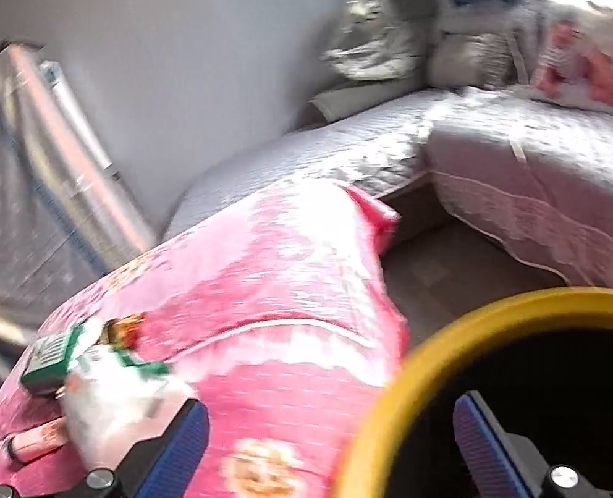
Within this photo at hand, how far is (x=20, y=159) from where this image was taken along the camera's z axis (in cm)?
131.4

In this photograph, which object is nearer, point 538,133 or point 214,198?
point 538,133

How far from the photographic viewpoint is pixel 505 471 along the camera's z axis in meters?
0.070

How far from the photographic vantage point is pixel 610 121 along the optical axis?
66.5 cm

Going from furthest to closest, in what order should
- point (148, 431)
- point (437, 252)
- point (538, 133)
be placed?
1. point (437, 252)
2. point (538, 133)
3. point (148, 431)

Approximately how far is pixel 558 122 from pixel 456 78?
2.584 ft

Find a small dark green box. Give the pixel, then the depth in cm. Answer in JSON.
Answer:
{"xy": [50, 358], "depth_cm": 36.3}

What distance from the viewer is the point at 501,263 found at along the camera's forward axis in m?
1.055

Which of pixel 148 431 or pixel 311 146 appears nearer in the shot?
pixel 148 431

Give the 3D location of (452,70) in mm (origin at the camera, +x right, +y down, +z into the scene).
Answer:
(611, -797, 1440)

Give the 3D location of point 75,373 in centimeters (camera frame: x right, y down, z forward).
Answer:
(-19.2, 9.4, 25.9)

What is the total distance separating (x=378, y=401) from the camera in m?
0.223

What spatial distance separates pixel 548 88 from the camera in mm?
902

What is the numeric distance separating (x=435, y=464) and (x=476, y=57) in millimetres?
1529

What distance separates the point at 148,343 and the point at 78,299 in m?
0.443

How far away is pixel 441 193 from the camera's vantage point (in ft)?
3.755

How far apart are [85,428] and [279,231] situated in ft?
1.041

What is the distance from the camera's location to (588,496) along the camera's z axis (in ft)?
0.170
